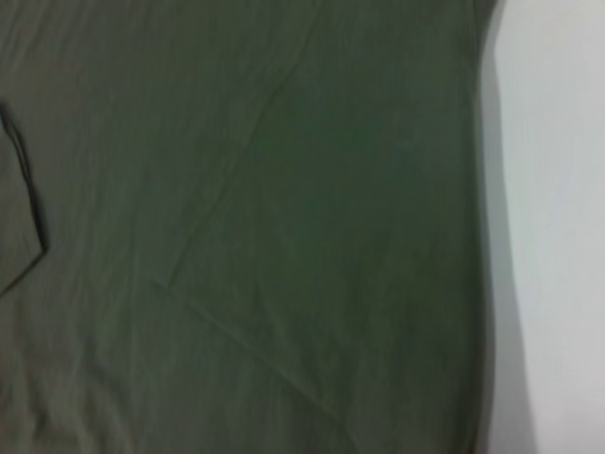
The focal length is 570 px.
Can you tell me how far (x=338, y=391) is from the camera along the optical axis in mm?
224

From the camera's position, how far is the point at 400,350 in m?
0.215

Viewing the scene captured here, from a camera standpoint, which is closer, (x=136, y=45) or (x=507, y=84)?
(x=507, y=84)

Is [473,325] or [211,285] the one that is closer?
[473,325]

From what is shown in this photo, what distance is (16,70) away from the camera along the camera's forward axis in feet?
1.582

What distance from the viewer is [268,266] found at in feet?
0.859

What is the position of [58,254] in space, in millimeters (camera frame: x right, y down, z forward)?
(-159, 16, 369)

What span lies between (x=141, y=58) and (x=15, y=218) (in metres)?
0.149

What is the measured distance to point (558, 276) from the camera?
0.193m

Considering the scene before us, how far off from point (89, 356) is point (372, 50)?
0.729ft

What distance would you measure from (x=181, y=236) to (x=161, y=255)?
0.017m

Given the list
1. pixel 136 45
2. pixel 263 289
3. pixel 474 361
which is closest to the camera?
pixel 474 361

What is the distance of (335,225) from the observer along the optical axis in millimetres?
246

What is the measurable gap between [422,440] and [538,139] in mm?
115

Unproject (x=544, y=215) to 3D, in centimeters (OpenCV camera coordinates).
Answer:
(8.2, -0.5, 20.1)

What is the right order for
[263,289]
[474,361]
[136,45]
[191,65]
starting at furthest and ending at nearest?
1. [136,45]
2. [191,65]
3. [263,289]
4. [474,361]

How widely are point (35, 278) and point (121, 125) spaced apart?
0.115 meters

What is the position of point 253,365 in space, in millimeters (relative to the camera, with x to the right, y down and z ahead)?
(-24, 60, 251)

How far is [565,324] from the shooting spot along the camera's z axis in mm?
188

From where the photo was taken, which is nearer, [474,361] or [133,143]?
[474,361]

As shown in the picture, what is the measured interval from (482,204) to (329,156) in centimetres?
7.5

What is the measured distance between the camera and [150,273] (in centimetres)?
31.0

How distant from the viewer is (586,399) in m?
0.180
